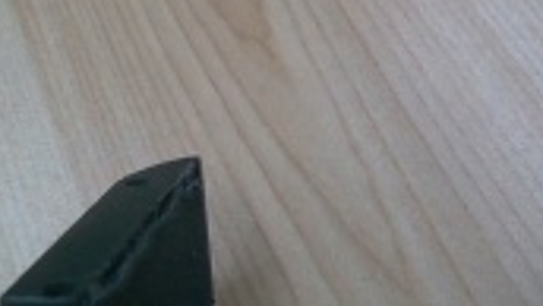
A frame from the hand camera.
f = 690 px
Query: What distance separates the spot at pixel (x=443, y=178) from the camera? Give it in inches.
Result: 4.3 inches
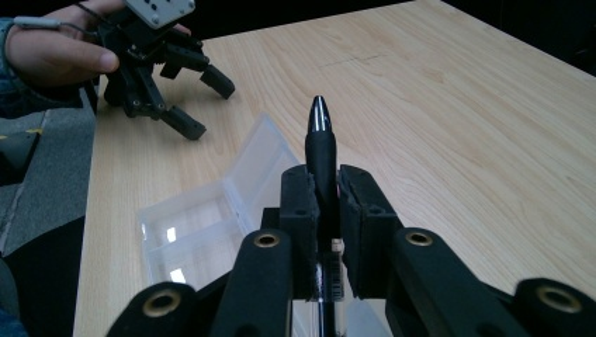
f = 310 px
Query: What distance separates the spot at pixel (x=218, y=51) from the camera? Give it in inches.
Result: 18.1 inches
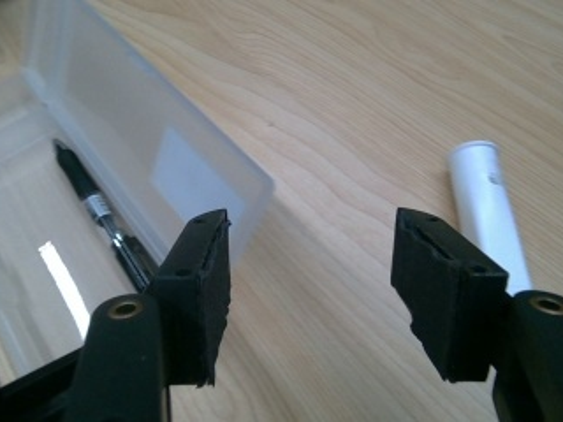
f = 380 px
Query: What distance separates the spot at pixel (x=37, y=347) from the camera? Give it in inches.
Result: 7.0 inches
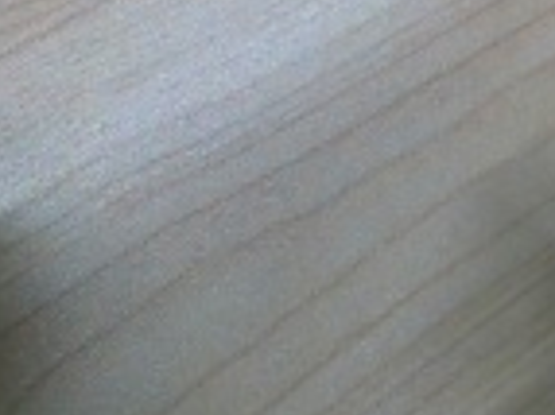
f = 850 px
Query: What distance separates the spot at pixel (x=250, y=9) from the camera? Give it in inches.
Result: 4.6 inches
